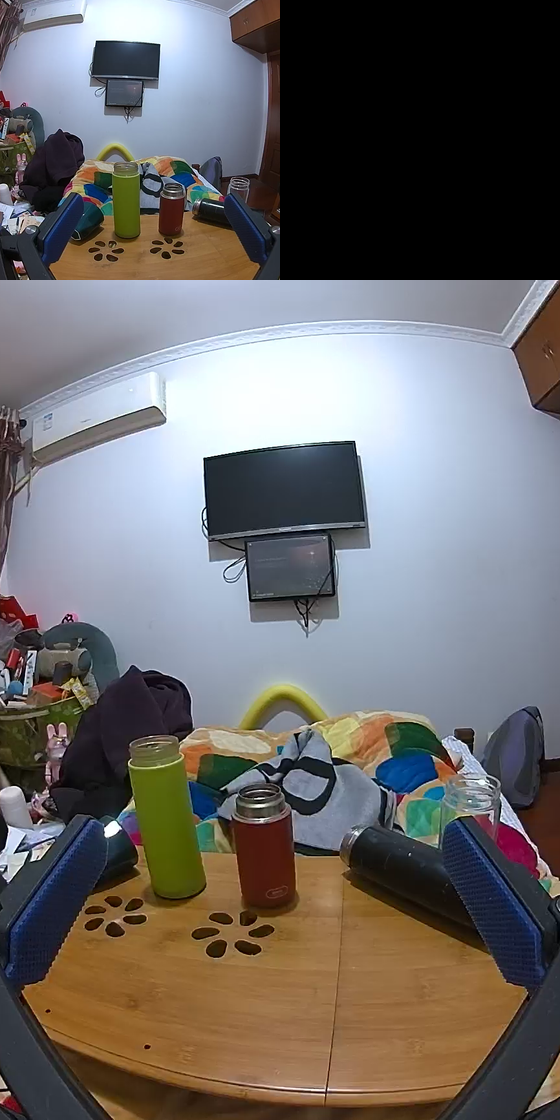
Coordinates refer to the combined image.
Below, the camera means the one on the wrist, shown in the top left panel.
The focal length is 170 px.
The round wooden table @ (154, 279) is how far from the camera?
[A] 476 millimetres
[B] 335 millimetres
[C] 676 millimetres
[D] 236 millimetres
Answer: D
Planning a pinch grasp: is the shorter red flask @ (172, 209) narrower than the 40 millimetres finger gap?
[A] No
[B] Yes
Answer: A
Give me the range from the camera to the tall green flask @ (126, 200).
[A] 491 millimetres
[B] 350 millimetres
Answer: B
